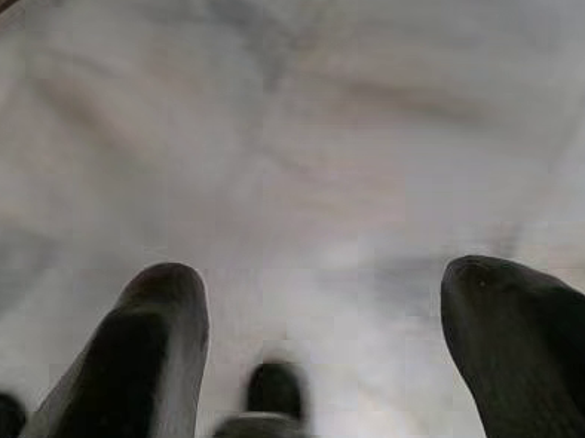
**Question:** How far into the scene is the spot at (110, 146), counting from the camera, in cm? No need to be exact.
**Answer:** 68 cm.

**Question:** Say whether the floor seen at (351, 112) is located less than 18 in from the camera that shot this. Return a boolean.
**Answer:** False

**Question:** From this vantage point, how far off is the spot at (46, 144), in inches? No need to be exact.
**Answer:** 27 in.

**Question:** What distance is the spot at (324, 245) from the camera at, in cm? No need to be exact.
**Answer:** 67 cm.

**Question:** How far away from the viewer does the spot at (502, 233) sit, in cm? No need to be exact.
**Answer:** 68 cm.

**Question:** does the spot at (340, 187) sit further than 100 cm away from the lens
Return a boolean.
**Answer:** False

